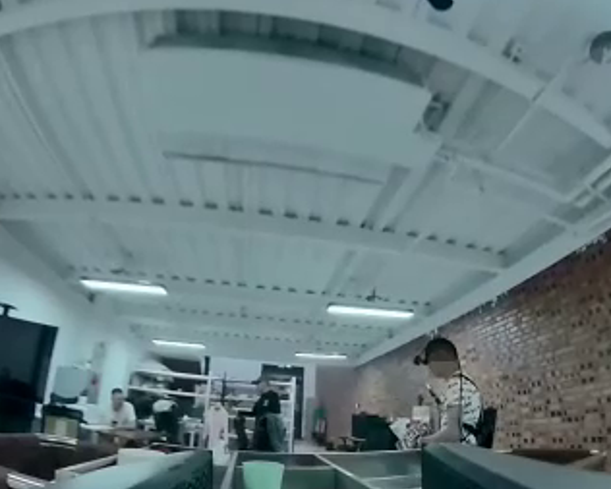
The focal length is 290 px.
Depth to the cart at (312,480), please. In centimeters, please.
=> 45 centimeters
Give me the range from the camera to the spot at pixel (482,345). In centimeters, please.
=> 324 centimeters
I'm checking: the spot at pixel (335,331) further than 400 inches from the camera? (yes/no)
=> no
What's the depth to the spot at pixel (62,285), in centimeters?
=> 370 centimeters
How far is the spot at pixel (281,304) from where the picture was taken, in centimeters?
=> 447 centimeters
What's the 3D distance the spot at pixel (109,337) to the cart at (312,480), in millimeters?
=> 5473 millimeters
